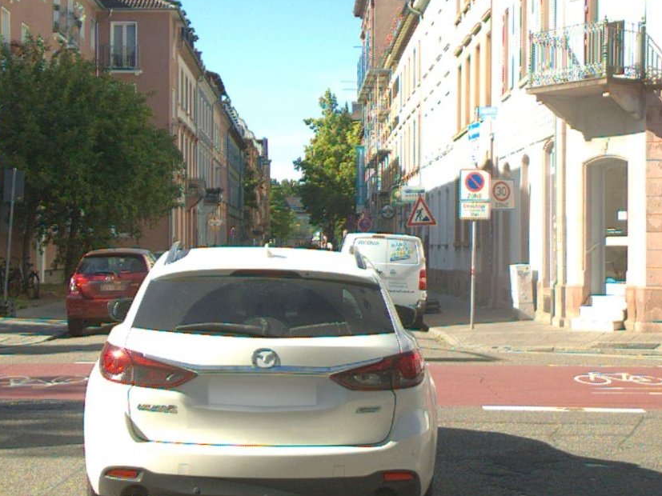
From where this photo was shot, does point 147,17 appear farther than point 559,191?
Yes

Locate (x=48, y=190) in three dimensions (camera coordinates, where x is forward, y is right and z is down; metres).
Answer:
(37.57, -8.16, -1.59)

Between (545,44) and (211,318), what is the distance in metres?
21.3

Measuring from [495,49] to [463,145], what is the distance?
770 centimetres

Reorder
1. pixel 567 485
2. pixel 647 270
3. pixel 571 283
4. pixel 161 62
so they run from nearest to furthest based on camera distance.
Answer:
1. pixel 567 485
2. pixel 647 270
3. pixel 571 283
4. pixel 161 62

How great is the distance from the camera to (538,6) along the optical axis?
2682 cm

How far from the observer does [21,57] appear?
124 feet

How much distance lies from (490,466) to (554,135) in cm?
1766

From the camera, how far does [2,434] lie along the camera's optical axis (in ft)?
33.2

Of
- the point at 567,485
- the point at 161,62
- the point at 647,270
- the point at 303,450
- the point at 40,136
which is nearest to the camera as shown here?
the point at 303,450

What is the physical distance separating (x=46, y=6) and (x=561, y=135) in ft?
99.8

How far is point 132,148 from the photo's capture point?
1437 inches

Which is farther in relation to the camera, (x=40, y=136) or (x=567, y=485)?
(x=40, y=136)

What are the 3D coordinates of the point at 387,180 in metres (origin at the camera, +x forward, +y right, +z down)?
(76.08, 3.37, -3.78)

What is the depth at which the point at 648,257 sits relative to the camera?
22.7 meters

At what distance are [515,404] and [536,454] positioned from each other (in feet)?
8.76

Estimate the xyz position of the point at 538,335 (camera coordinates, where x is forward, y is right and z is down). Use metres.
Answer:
(22.75, 3.67, 1.47)

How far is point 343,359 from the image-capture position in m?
5.98

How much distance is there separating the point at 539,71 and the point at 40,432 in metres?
19.0

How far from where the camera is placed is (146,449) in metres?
5.91

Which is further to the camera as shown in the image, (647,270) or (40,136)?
(40,136)

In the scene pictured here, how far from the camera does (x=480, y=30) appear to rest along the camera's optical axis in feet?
120

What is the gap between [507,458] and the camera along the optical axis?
931 centimetres
